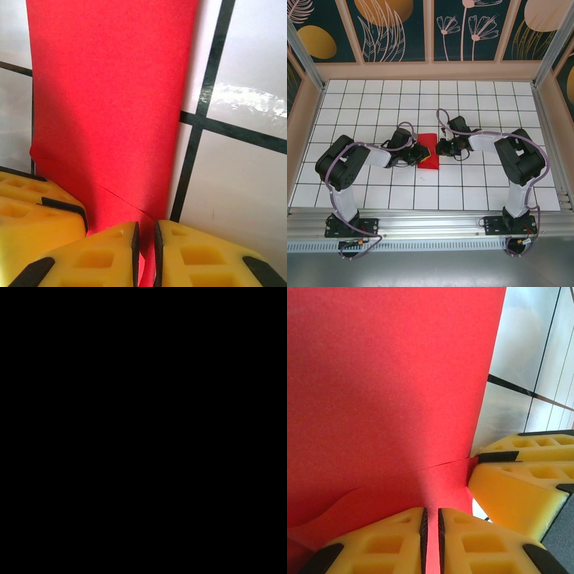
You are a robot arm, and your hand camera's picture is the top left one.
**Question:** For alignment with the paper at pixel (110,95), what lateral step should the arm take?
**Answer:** Left 15 mm.

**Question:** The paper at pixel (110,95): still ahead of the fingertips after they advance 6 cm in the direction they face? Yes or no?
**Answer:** No.

